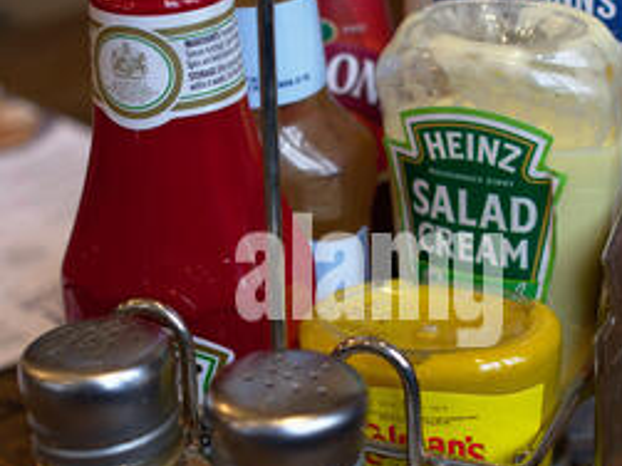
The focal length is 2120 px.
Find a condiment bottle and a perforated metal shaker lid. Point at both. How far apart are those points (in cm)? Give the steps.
Condiment bottle: at (167, 110), depth ~ 55.5 cm
Perforated metal shaker lid: at (102, 392), depth ~ 50.6 cm
Offset in the image plane ~ 7.3 cm
Depth offset = 55.5 - 50.6 = 4.9 cm
Total distance = sqrt(offset in the image plane**2 + depth offset**2) = sqrt(7.3**2 + 4.9**2) = 8.8 cm
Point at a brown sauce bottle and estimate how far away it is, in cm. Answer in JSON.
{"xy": [301, 73], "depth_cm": 61.4}
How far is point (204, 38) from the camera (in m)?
0.549
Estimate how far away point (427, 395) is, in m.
0.556
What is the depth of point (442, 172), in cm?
60.3
